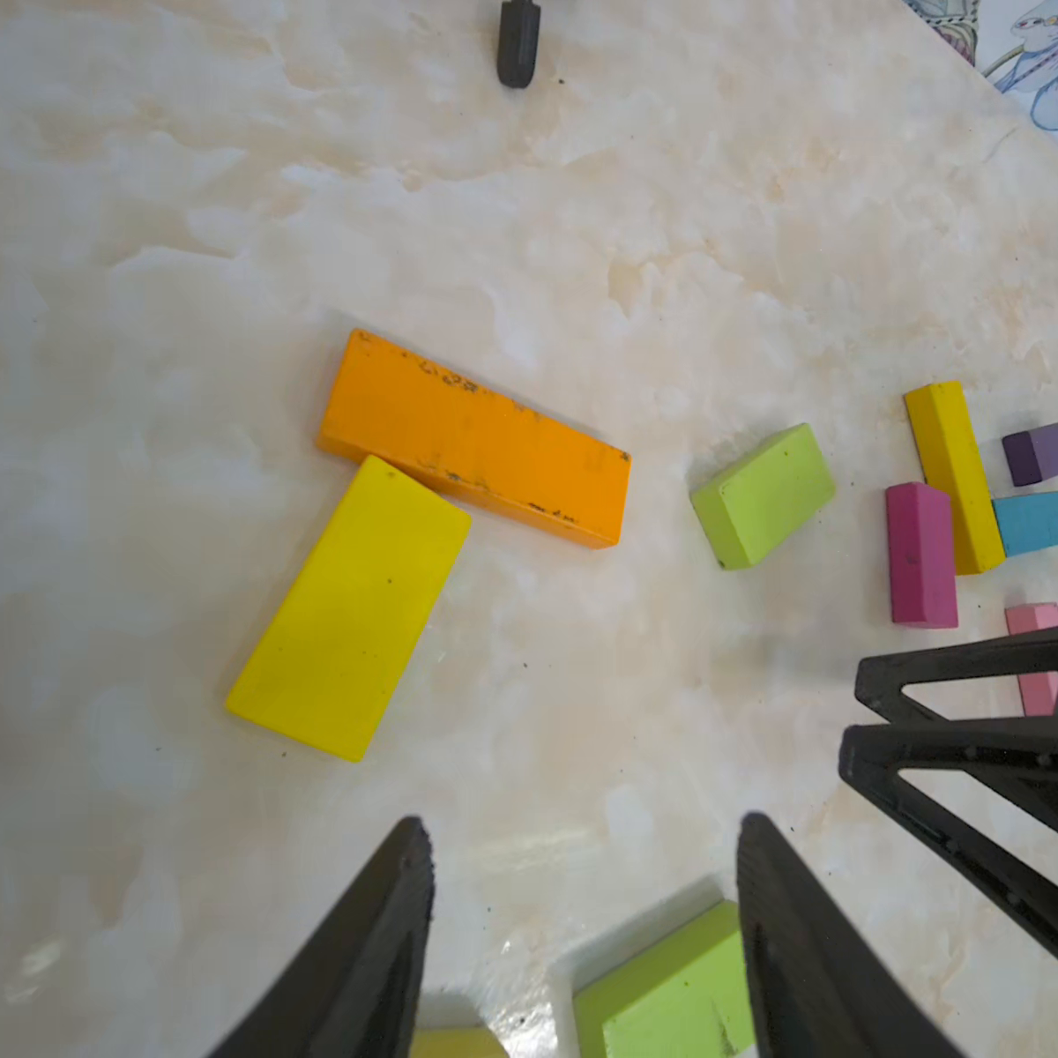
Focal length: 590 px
Query: Which one is closer to the lens, the orange block at (474, 440) or the lime block at (762, 495), in this image?
Result: orange block
Query: i need the depth for the marble table at (26, 276)
(Unit: centimetres) Digits only.
Result: 12.5
Query: What's the z-distance of the short yellow block at (349, 607) from the camera? (Unit: centimetres) Digits only.
Result: 13.4
Query: the orange block at (474, 440), width
(Unit: centimetres) Digits only.
Result: 3.0
Query: How wide is the lime block at (762, 495) from the gripper's point of view? (Unit: centimetres) Digits only.
Result: 3.3
Query: Guess the length of the orange block at (474, 440). (Unit: centimetres) Digits only.
Result: 8.5
